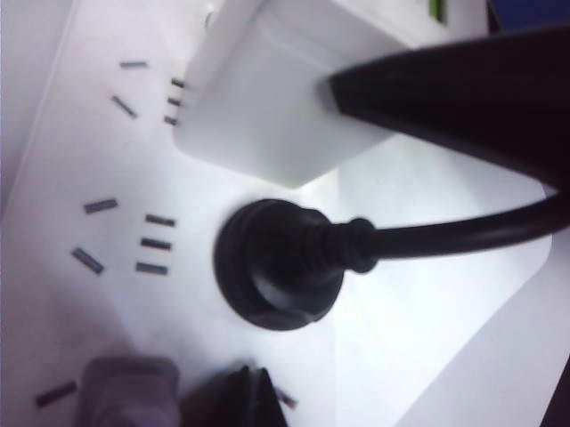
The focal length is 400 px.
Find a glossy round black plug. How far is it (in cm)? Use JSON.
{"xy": [272, 264], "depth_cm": 9.9}
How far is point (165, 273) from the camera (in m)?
0.10
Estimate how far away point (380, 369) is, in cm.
15.9
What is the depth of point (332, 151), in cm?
10.5
